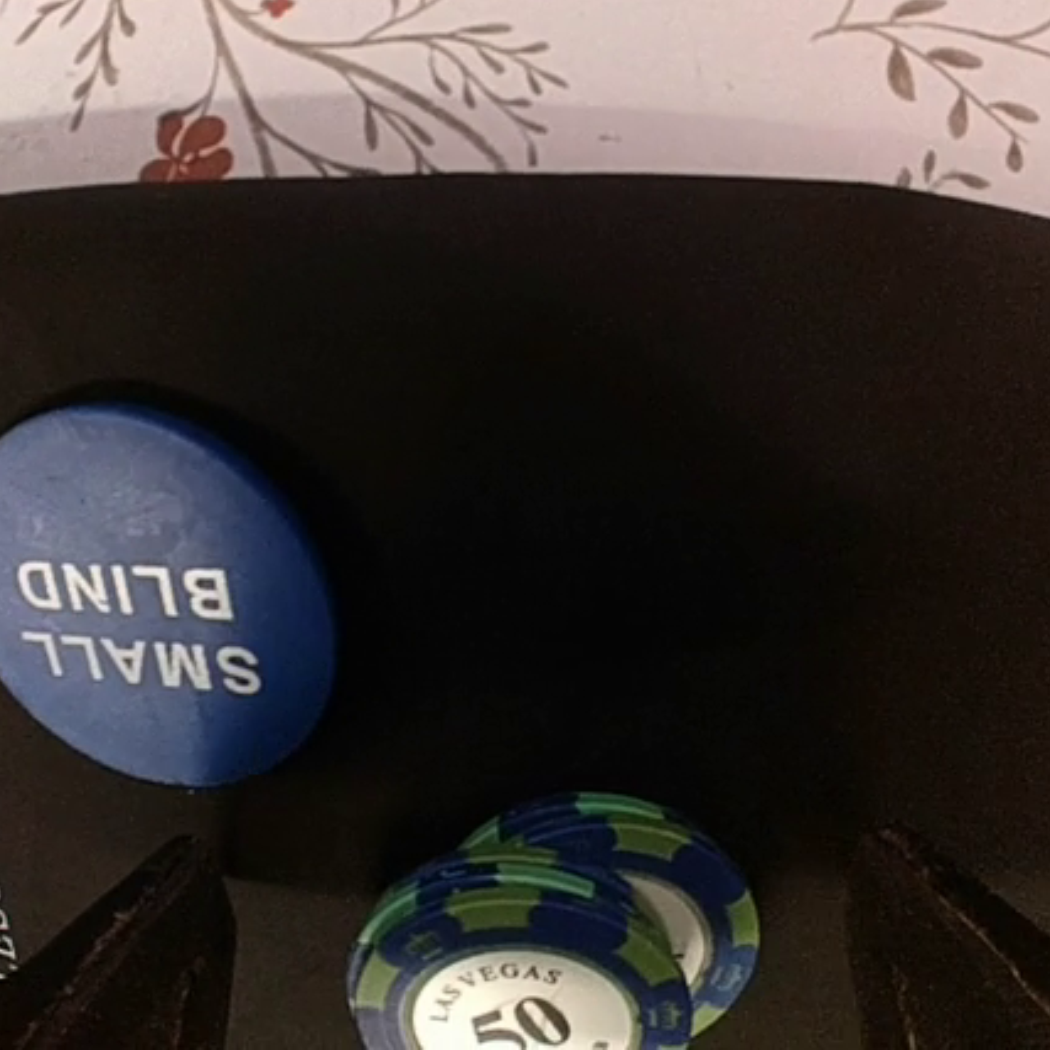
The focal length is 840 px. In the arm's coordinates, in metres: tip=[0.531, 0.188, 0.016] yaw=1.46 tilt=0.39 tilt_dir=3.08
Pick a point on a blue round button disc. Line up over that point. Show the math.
Blue round button disc: at (138, 576)
Spot straight below the gripper: (539, 883)
Offset right in the picture ≈ -0.042 m
Offset up in the picture ≈ 0.041 m
Picture right, in the arm's axes = (cos(yaw), sin(yaw)) = (cos(1.46), sin(1.46)) = (0.111, 0.994)
Picture up, in the arm's axes = (-sin(yaw), cos(yaw)) = (-0.994, 0.111)
Move = offset right × picture right + offset up × picture up = -0.042 × (0.111, 0.994) + 0.041 × (-0.994, 0.111) = (-0.045, -0.037) m
New position = tip + move = (0.531, 0.188) + (-0.045, -0.037) = (0.486, 0.151) m
Distance to move = √((-0.045)² + (-0.037)²) = 0.058 m
Lined up already (within 0.02 m)? 0.058 ≥ 0.02, so no
